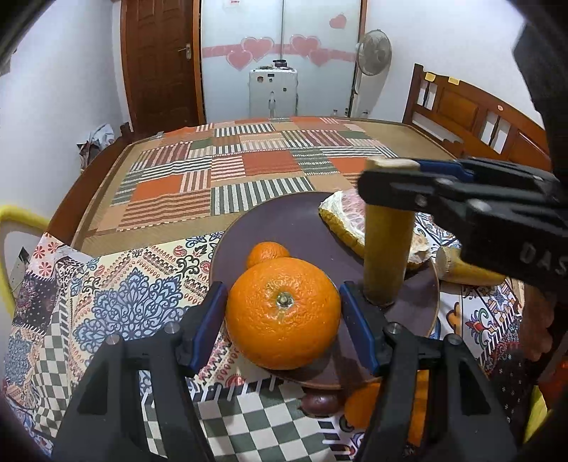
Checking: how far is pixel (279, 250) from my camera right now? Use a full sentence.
Measured from the camera, pixel (279, 250) is 15.7 cm away.
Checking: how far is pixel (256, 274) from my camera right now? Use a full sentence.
Measured from the camera, pixel (256, 274) is 10.8 cm away.
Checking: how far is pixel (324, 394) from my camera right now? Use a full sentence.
Measured from the camera, pixel (324, 394) is 10.5 cm away.
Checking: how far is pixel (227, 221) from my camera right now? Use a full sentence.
Measured from the camera, pixel (227, 221) is 50.8 cm away.
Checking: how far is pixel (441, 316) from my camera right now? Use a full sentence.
Measured from the camera, pixel (441, 316) is 15.3 cm away.
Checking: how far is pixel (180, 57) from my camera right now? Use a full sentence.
Measured from the camera, pixel (180, 57) is 157.1 cm away.
